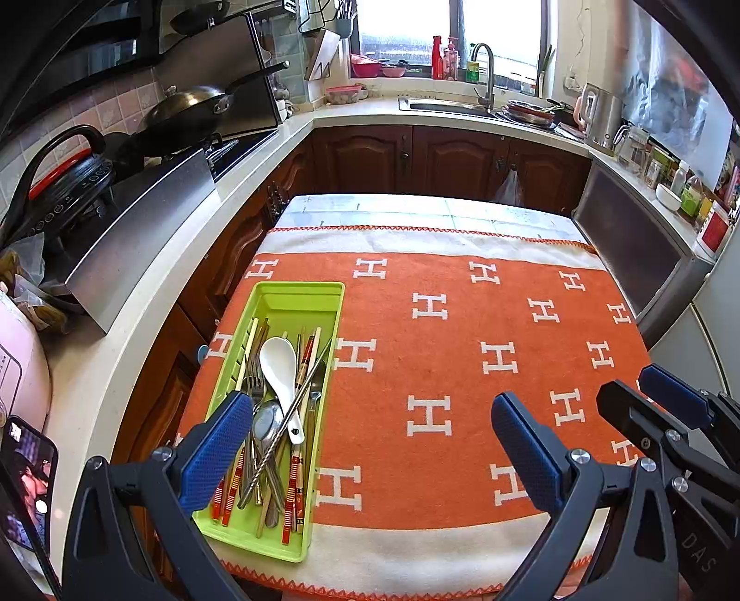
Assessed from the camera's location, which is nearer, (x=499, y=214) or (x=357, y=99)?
(x=499, y=214)

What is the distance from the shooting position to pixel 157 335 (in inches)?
11.96

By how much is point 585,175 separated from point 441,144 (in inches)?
25.08

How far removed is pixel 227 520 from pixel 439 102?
5.154 ft

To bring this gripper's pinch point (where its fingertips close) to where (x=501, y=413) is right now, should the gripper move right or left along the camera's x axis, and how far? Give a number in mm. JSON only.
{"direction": "right", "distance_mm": 53}

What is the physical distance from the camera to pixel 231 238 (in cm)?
48.2

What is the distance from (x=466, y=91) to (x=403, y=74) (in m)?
0.33

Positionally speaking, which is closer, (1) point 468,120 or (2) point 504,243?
(2) point 504,243

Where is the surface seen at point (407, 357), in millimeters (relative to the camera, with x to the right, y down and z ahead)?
(45, 50, 325)

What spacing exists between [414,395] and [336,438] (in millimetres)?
94

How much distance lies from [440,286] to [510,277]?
12.1cm

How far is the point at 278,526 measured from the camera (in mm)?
204

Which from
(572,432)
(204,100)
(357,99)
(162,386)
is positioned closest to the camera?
(572,432)

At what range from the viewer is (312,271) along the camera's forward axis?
42.6 centimetres

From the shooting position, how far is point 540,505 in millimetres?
60

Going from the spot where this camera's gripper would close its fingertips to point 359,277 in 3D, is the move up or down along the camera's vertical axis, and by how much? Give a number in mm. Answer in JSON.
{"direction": "up", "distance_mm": 89}

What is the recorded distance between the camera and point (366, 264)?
430mm

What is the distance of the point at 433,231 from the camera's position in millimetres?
481

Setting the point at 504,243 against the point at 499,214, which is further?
the point at 499,214

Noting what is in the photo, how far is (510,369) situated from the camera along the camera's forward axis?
1.005 ft

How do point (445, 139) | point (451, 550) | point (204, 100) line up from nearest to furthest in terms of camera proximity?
point (451, 550), point (204, 100), point (445, 139)

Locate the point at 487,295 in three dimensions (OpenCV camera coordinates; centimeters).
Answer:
(16.9, -2.7, 38.2)

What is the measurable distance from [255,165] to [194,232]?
25.6 cm

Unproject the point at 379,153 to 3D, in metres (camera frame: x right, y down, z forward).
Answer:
(0.040, -0.580, 0.912)

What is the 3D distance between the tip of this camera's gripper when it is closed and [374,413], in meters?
0.17

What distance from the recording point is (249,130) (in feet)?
2.56

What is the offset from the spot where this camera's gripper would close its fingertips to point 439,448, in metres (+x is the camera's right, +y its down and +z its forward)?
(0.071, 0.099, 0.125)
